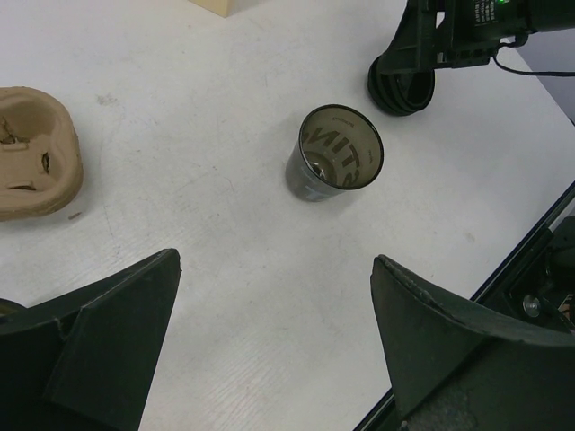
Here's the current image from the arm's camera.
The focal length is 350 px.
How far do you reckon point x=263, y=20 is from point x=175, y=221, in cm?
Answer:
Around 29.3 cm.
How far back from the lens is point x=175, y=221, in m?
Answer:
It's 0.367 m away.
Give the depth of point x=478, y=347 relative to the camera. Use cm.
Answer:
6.5 cm, roughly.
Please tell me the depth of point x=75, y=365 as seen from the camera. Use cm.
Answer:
Somewhere near 7.8 cm.
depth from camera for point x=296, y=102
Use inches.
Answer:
Around 17.5 in.
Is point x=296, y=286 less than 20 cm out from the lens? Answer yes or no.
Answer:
no
